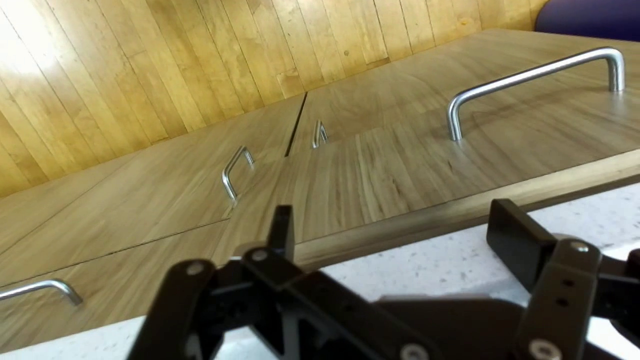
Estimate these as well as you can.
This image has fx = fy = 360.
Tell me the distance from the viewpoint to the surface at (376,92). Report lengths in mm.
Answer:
634 millimeters
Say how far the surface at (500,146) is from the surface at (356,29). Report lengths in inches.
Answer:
29.9 inches
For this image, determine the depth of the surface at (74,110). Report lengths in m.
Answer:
0.997 meters
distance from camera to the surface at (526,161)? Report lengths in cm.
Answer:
19.4 centimeters
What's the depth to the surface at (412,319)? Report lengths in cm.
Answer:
8.9 centimeters
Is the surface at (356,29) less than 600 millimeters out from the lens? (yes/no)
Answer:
no
